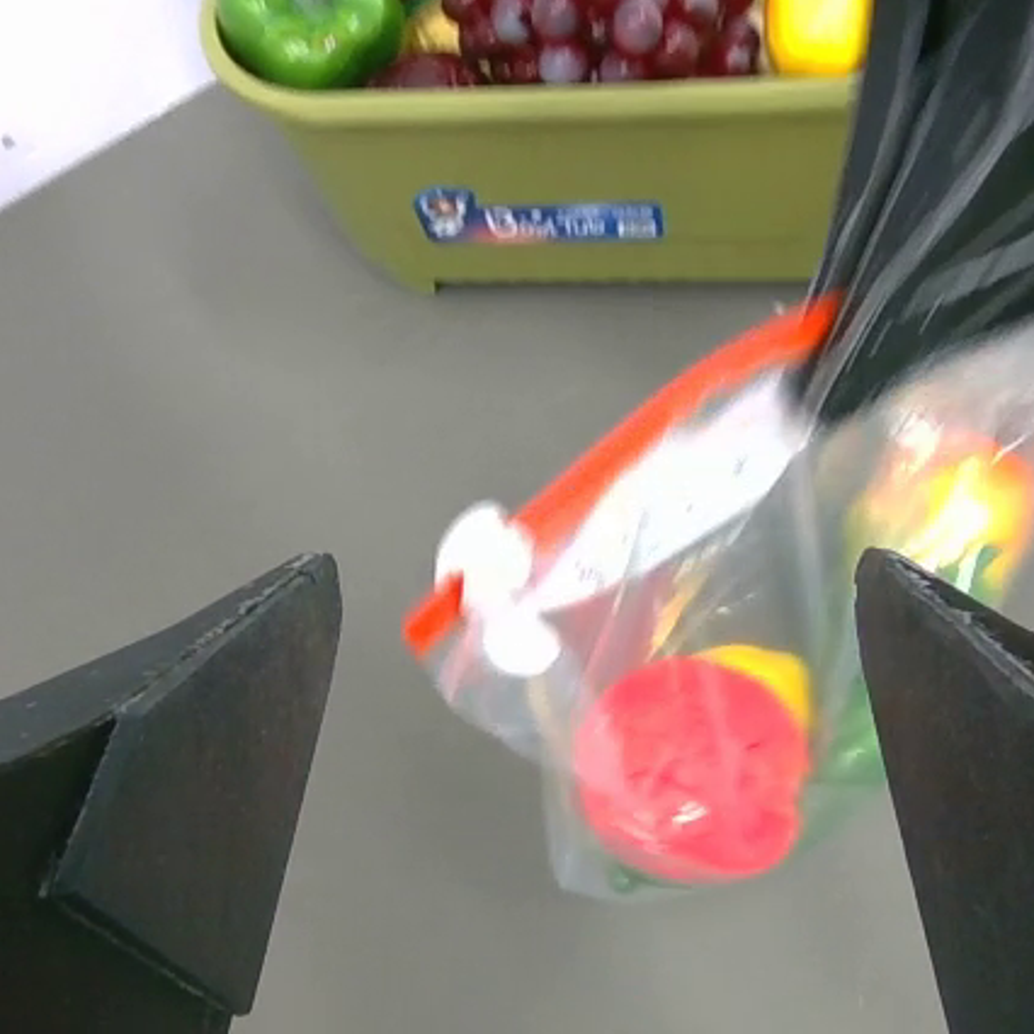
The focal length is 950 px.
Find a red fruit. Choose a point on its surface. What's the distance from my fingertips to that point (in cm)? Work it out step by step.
Where the fingertips would meet: at (593, 575), depth ≈ 14.9 cm
Red fruit: at (675, 61), depth ≈ 37.2 cm
Ahead = object depth − fingertip depth = 37.2 − 14.9 = 22.3 cm
Right of the fingertips ≈ 3.4 cm
Down from the fingertips ≈ -17.3 cm
Straight-line distance = √(ahead² + right² + down²) = √(22.3² + 3.4² + (-17.3)²) = 28.4 cm
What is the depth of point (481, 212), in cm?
45.7
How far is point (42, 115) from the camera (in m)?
0.606
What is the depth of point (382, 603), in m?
0.470
